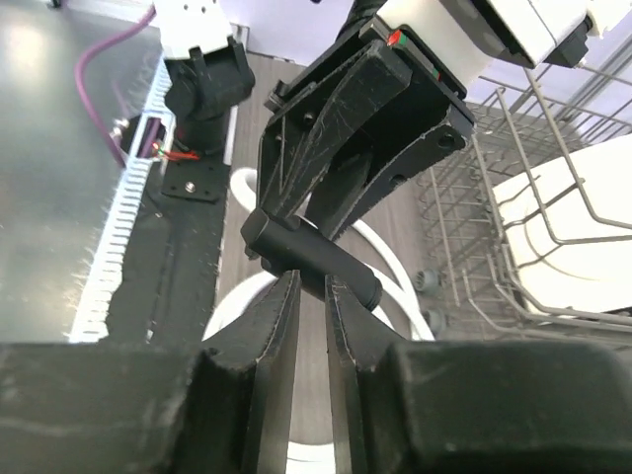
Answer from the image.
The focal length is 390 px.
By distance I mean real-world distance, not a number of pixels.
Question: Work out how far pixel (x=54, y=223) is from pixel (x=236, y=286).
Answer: Around 8.2 in.

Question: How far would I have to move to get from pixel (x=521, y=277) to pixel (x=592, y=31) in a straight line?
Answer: Around 15.9 in.

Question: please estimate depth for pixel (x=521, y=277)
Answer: Around 19.3 in.

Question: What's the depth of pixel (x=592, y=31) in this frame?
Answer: Around 5.6 in.

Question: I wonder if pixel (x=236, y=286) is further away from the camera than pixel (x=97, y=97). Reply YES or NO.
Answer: NO.

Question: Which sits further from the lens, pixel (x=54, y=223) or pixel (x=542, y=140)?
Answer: Pixel (x=542, y=140).

